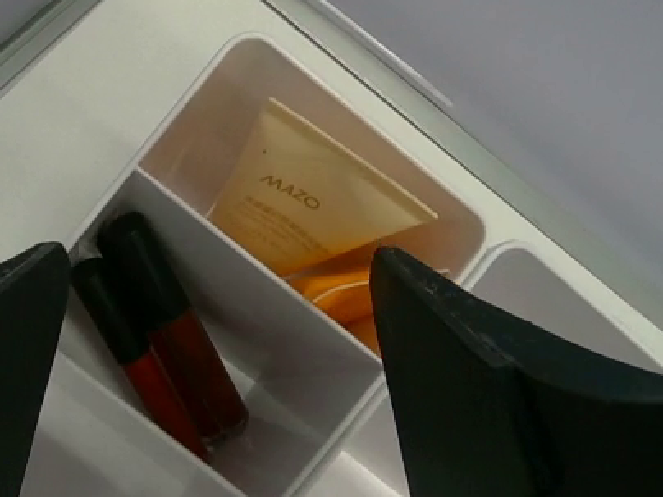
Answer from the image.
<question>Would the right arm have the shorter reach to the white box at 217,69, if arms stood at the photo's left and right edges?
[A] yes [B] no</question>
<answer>[B] no</answer>
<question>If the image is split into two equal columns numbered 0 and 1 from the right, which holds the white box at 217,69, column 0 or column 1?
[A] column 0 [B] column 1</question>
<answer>[B] column 1</answer>
